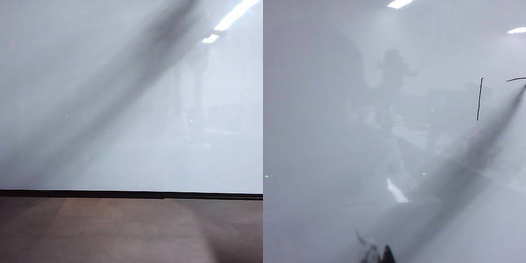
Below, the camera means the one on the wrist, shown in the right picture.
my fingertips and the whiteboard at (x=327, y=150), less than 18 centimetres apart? No
